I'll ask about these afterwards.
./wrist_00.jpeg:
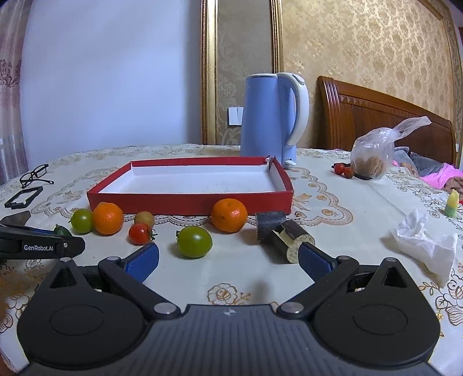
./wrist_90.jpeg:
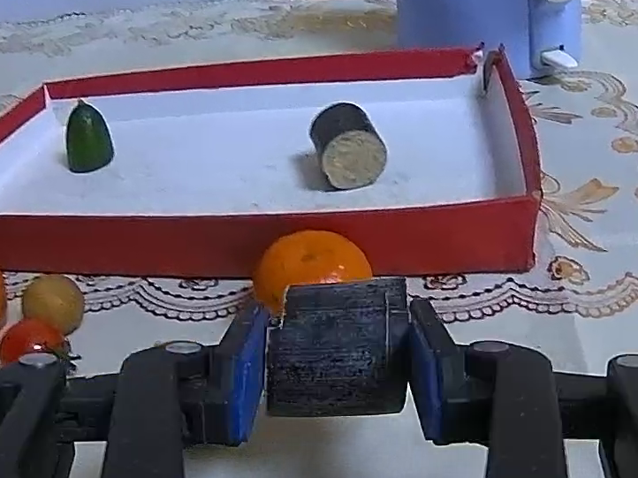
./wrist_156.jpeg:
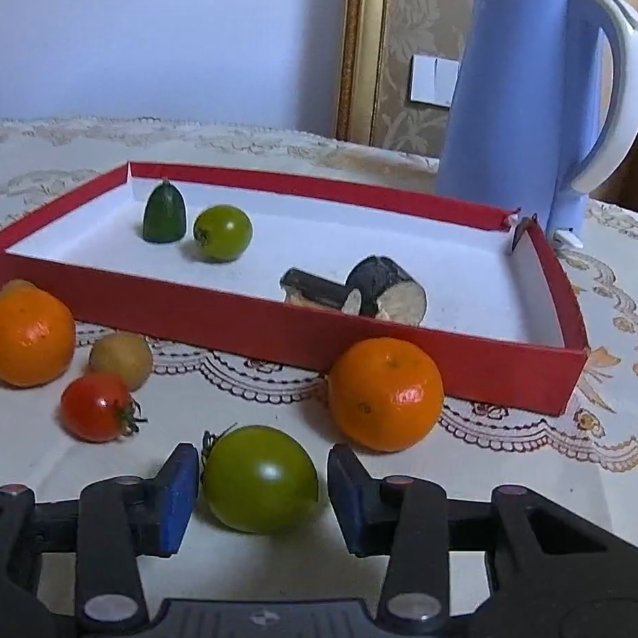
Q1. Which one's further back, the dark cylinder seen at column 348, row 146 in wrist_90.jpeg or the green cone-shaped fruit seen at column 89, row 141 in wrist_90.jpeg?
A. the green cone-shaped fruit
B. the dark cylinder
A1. A

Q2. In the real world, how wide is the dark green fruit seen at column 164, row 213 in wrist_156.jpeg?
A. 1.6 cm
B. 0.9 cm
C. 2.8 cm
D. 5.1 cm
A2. C

